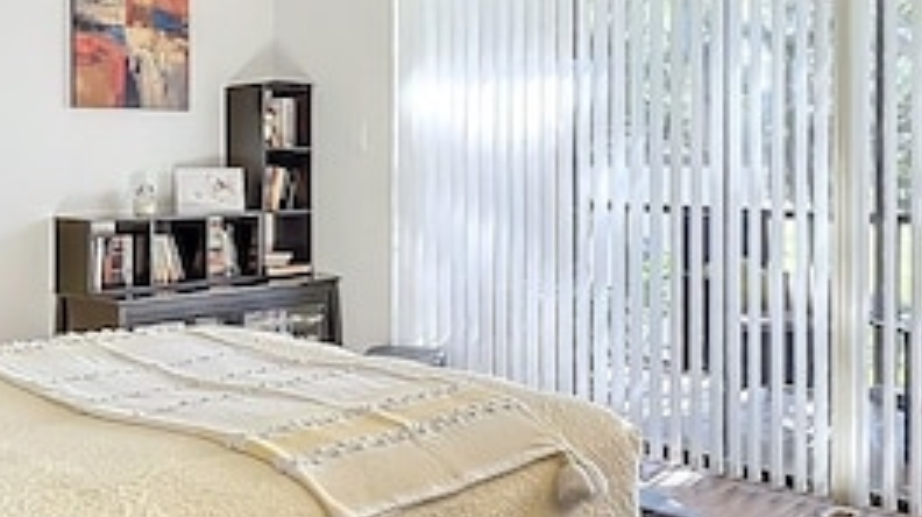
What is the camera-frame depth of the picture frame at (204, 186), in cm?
520.3
